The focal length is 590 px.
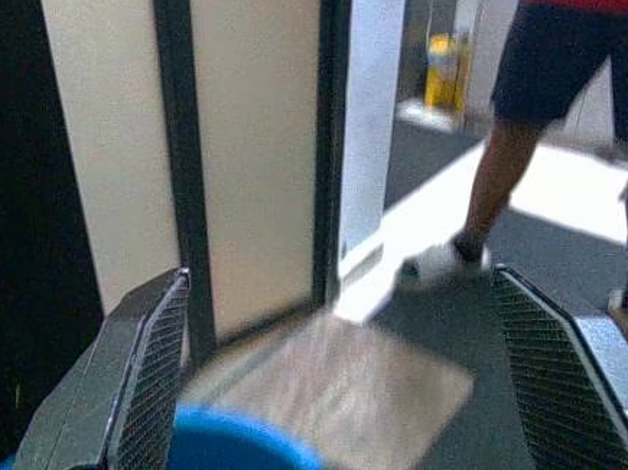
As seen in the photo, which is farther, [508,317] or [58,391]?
[508,317]

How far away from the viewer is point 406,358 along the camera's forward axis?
1.240 meters

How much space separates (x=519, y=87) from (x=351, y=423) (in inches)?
28.68

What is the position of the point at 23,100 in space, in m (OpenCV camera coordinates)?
(-0.206, -0.096, 0.400)

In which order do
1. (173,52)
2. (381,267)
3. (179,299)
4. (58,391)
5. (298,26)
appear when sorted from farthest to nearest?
(381,267)
(298,26)
(173,52)
(179,299)
(58,391)

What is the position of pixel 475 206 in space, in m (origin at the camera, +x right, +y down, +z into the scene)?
(0.382, -0.067, 1.409)

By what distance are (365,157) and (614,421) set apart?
1.224 metres

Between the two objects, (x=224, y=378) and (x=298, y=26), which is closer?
(x=298, y=26)

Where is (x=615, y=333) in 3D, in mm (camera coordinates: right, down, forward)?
(43, 14, 87)

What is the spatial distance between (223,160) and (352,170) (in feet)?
1.149

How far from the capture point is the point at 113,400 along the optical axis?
73 millimetres

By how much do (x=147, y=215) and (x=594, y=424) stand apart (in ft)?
3.030

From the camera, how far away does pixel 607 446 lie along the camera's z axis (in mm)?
75

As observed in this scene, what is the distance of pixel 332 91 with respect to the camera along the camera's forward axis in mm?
1104

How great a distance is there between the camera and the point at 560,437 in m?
0.086

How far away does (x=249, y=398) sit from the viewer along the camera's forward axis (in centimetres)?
113.7

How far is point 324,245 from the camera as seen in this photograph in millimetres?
1275

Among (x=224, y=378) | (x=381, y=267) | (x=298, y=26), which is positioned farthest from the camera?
(x=381, y=267)

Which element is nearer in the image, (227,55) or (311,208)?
(227,55)

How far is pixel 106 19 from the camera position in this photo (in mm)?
777

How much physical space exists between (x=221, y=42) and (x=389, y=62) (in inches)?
17.19

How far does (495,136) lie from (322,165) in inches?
15.81

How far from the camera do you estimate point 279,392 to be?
115.3 centimetres
